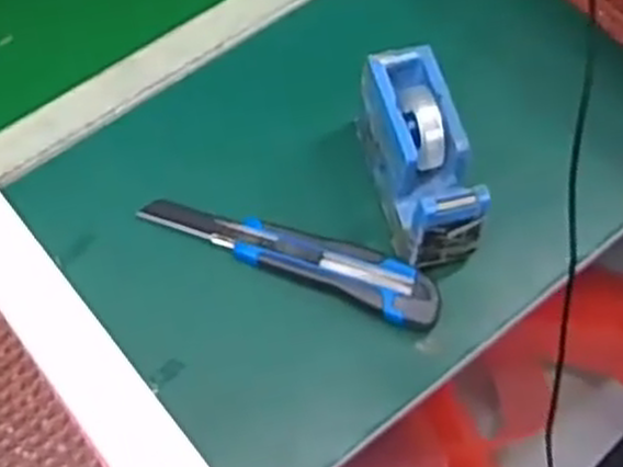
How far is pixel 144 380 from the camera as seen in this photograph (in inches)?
21.54

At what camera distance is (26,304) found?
560 mm

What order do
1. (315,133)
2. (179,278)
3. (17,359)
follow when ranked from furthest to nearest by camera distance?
(315,133) → (179,278) → (17,359)

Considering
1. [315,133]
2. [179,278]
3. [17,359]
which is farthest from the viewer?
[315,133]

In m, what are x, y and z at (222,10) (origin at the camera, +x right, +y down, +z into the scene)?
(-0.072, -0.180, 0.690)

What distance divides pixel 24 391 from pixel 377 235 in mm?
254

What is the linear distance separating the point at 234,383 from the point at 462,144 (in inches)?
8.35

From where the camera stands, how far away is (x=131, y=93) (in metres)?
0.650

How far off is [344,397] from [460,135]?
18.3 centimetres

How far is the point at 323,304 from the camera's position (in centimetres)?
56.9

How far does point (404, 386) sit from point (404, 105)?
18.2cm

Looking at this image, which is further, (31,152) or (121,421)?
(31,152)

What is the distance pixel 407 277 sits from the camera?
1.883ft

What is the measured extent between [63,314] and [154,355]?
0.067 meters

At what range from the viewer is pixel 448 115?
0.555 meters

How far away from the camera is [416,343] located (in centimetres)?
56.6

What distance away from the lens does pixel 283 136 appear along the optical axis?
65.9cm

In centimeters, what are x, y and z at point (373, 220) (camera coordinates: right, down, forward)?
(4.3, -0.9, 60.5)

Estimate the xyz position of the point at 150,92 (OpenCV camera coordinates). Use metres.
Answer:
(-0.123, -0.108, 0.651)

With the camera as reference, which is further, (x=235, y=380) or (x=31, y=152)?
(x=31, y=152)

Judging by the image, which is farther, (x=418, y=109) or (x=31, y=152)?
(x=31, y=152)

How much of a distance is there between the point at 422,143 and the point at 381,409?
0.571ft

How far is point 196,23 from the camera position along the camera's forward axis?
684 millimetres
